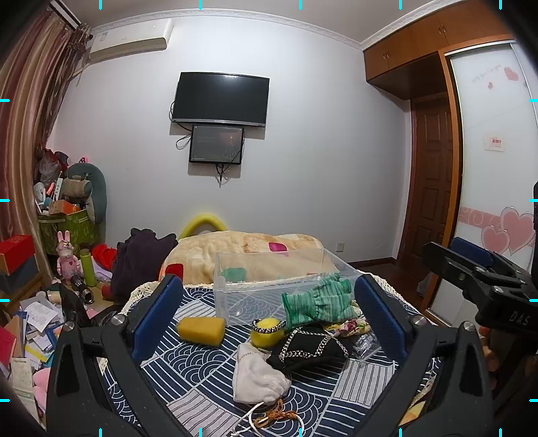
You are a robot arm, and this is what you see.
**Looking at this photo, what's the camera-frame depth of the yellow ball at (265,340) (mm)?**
about 239 millimetres

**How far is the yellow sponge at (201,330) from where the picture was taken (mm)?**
about 245 millimetres

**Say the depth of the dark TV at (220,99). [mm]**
about 1351 millimetres

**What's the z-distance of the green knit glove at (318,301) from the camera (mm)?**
about 272 millimetres

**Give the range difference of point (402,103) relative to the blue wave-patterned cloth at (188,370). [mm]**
about 1647 millimetres

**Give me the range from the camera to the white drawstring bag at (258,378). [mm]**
about 167 millimetres

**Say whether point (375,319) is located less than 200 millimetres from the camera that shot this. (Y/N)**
Y

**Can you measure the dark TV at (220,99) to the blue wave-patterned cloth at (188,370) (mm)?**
about 1605 millimetres

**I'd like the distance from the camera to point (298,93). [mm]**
about 1545 millimetres

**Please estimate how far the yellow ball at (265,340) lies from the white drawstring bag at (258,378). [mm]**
about 73 millimetres

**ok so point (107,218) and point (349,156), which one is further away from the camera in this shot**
point (349,156)

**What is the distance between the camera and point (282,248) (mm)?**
about 914 millimetres

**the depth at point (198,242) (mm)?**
about 835 millimetres

